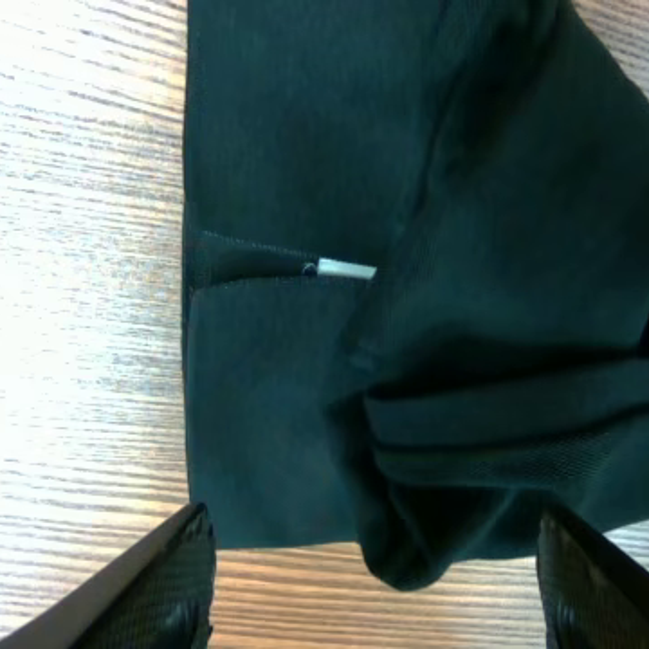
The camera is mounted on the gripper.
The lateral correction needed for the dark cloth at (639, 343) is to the right.
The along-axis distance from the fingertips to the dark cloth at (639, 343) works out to 96 millimetres.
